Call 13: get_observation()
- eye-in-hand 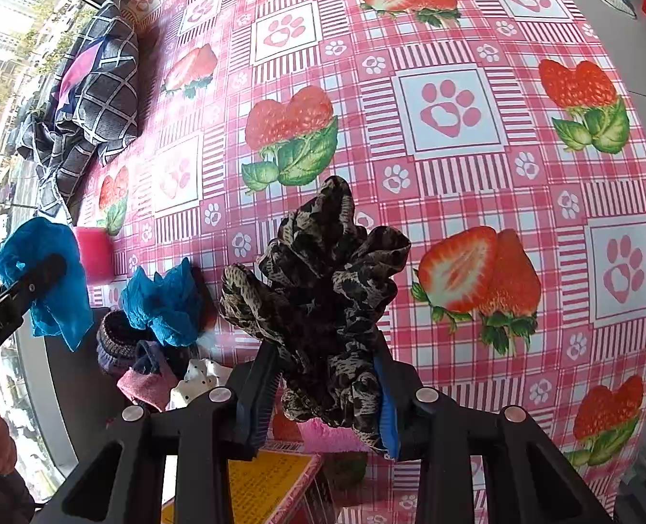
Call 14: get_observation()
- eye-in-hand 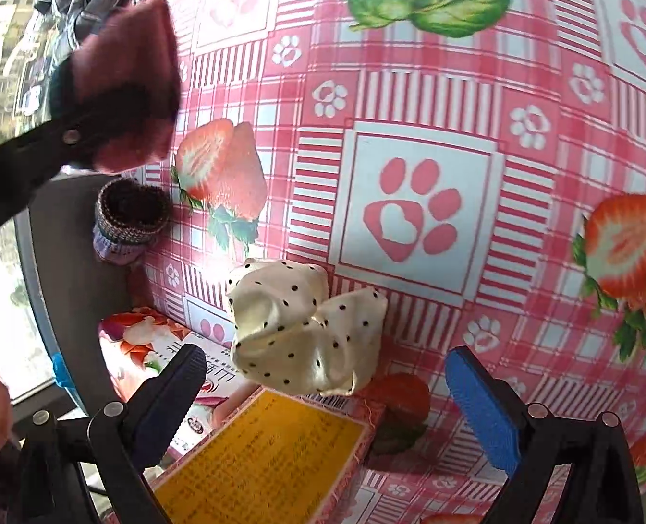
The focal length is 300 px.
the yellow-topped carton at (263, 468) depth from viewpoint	0.113 meters
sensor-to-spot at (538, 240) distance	0.103 meters
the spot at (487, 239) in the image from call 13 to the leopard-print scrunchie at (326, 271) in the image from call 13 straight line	0.124 meters
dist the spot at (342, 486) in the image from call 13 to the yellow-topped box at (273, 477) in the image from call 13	0.076 meters
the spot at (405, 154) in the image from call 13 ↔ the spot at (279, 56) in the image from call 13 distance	0.152 meters
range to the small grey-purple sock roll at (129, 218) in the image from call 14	0.168 meters
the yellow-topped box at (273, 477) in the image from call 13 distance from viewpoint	0.157 meters
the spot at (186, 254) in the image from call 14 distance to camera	0.201 meters
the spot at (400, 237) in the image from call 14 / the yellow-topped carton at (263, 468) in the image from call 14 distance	0.127 meters
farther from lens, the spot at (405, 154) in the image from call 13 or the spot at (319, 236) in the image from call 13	the spot at (405, 154) in the image from call 13
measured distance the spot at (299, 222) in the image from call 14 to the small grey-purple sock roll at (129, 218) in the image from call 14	0.120 meters
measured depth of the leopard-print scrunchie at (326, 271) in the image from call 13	0.102 meters
